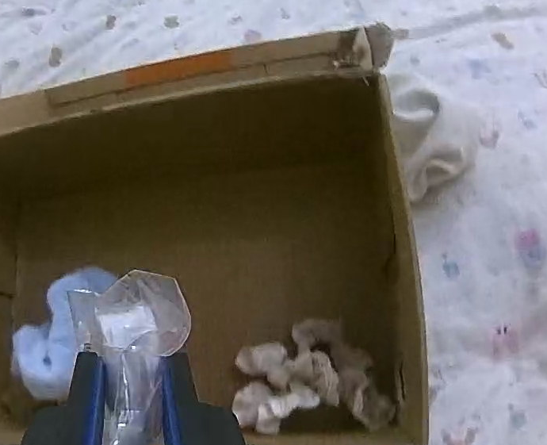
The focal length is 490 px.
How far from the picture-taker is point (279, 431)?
262mm

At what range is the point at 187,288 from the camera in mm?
320

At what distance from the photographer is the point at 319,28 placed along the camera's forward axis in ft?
1.726

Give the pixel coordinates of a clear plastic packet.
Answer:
(137, 323)

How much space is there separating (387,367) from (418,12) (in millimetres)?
417

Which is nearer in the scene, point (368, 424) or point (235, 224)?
point (368, 424)

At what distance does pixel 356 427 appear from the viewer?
0.853ft

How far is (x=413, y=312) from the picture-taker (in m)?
0.214

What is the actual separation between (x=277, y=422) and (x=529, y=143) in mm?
295

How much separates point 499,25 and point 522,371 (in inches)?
14.19

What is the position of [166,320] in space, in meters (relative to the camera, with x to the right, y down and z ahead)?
(-0.029, 0.027, 0.130)

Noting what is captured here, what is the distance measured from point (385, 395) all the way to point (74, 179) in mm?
253

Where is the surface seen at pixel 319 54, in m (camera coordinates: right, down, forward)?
(0.046, -0.142, 0.403)

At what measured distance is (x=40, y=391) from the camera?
23.6 centimetres

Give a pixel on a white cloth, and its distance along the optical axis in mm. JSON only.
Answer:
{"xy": [438, 140], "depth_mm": 327}

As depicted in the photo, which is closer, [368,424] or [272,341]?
[368,424]

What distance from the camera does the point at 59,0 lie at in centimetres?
68.1

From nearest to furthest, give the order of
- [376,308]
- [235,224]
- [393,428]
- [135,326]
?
[135,326]
[393,428]
[376,308]
[235,224]

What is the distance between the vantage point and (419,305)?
8.11 inches
